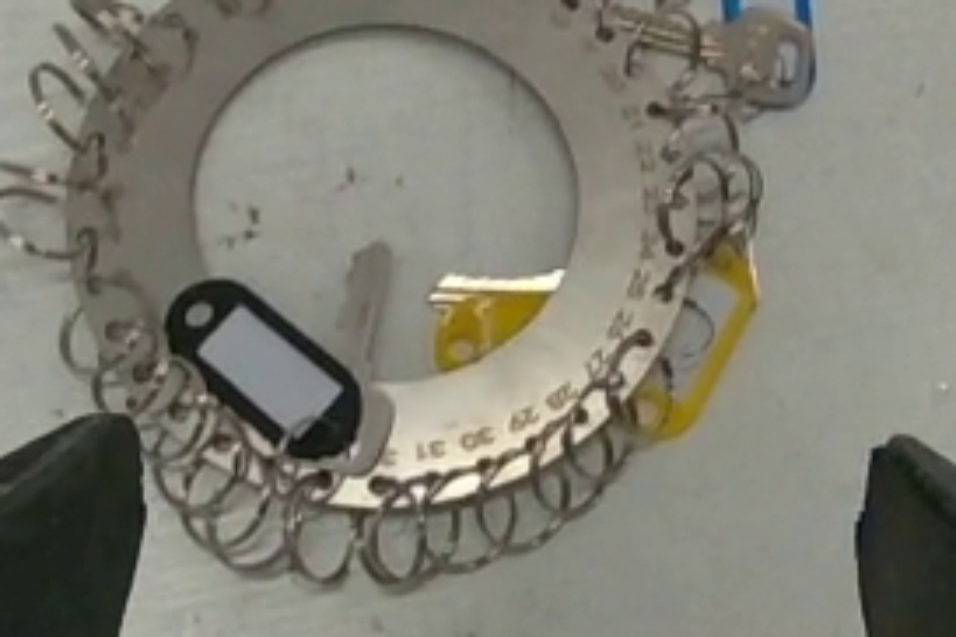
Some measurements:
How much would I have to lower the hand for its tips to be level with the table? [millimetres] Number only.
148
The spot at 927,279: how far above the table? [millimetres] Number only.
0
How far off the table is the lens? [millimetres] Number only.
295
